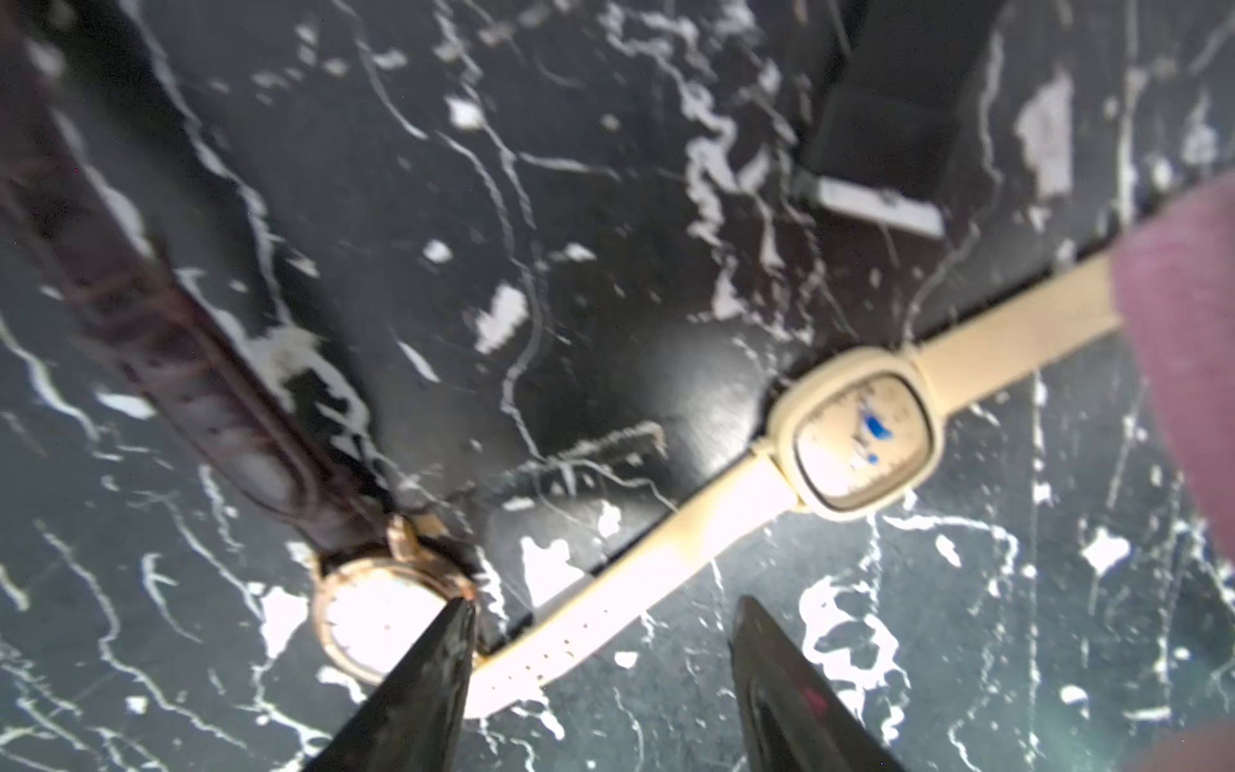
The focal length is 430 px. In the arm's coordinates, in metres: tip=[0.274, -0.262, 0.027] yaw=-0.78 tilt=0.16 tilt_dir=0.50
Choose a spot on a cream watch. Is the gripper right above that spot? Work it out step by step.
Cream watch: pixel (722, 516)
Where the gripper would land: (606, 577)
Offset right in the image ≈ 0.028 m
Offset up in the image ≈ 0.017 m
Image right, in the arm's axes = (cos(yaw), sin(yaw)) = (cos(-0.78), sin(-0.78)) = (0.711, -0.703)
Image up, in the arm's axes = (-sin(yaw), cos(yaw)) = (0.703, 0.711)
Move = offset right × image right + offset up × image up = 0.028 × (0.711, -0.703) + 0.017 × (0.703, 0.711) = (0.032, -0.008) m
Target = tip + move = (0.274, -0.262) + (0.032, -0.008) = (0.306, -0.270) m
Distance to move = √(0.032² + (-0.008)²) = 0.033 m
Lined up (within 0.02 m)? 0.033 ≥ 0.02, so no
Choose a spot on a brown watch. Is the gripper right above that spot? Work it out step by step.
Brown watch: pixel (266, 453)
Where the gripper would land: (606, 577)
Offset right in the image ≈ -0.073 m
Offset up in the image ≈ 0.035 m
Image right, in the arm's axes = (cos(yaw), sin(yaw)) = (cos(-0.78), sin(-0.78)) = (0.711, -0.703)
Image up, in the arm's axes = (-sin(yaw), cos(yaw)) = (0.703, 0.711)
Move = offset right × image right + offset up × image up = -0.073 × (0.711, -0.703) + 0.035 × (0.703, 0.711) = (-0.027, 0.076) m
Target = tip + move = (0.274, -0.262) + (-0.027, 0.076) = (0.247, -0.186) m
Distance to move = √((-0.027)² + 0.076²) = 0.081 m
Lined up (within 0.02 m)? 0.081 ≥ 0.02, so no
